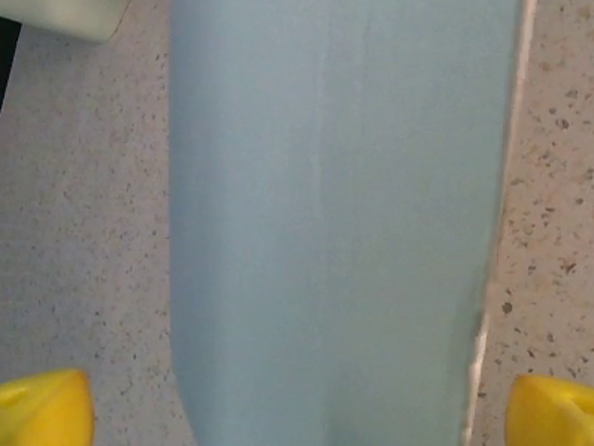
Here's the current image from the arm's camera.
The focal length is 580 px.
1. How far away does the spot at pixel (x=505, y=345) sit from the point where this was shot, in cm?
19.5 cm
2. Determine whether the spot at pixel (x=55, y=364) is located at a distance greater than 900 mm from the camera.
no
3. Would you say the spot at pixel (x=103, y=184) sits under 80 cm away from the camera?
yes
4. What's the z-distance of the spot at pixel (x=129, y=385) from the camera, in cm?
34.9 cm
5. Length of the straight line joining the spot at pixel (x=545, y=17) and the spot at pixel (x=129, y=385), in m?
0.293 m
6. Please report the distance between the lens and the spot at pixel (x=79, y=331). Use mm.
397 mm
